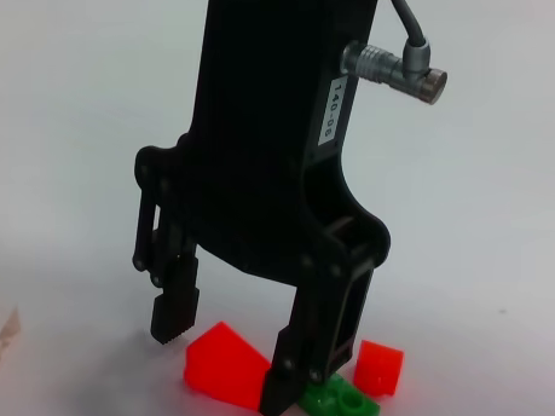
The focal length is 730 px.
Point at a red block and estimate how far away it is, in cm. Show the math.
Position in the image: (380, 363)
Endpoints: (371, 397), (383, 346)
Apparent size = √((383 - 371)² + (397 - 346)²) = 52 px
Real size ≈ 1.9 cm
Depth = focal length × real size / apparent size = 730 × 1.9 / 52 = 26.7 cm
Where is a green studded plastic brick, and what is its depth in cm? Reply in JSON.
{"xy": [337, 405], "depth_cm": 26.1}
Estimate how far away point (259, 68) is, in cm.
20.7
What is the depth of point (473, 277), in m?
0.324
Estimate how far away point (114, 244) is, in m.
0.340
